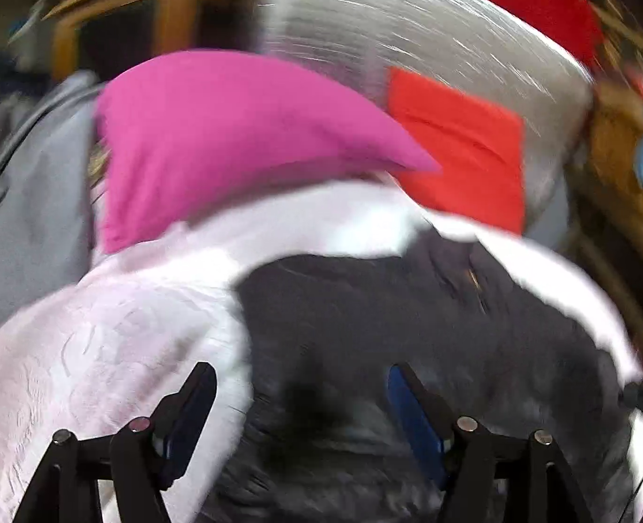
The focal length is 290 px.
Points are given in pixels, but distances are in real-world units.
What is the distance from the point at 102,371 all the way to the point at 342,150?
311 mm

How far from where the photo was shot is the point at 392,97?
0.61m

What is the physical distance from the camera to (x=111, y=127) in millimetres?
242

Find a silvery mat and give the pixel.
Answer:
[395,25]

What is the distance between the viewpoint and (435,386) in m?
0.20

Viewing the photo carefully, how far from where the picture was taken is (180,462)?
58 millimetres

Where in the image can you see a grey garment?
(19, 213)

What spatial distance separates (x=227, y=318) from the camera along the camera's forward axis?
0.796 feet

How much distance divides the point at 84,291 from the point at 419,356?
0.34 meters

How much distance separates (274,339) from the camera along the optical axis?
20.1cm

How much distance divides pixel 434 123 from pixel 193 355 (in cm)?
67.0

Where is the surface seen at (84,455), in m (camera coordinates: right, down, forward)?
(-0.066, 0.053, 0.045)

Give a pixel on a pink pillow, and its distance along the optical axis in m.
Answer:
[216, 142], 0.217 m

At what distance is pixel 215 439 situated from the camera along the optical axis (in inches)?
5.82

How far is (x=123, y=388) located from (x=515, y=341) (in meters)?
0.38

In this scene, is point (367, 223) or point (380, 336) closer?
point (380, 336)

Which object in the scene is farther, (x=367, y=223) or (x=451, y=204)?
(x=451, y=204)

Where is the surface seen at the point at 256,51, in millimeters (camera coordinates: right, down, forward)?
(-155, -558, 593)

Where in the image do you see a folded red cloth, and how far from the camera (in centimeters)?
[460, 147], 58.2 centimeters

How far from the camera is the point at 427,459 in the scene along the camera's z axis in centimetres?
6.5

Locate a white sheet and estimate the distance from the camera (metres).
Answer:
[80, 354], 0.174 metres

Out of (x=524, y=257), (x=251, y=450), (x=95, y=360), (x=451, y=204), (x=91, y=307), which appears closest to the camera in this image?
(x=251, y=450)
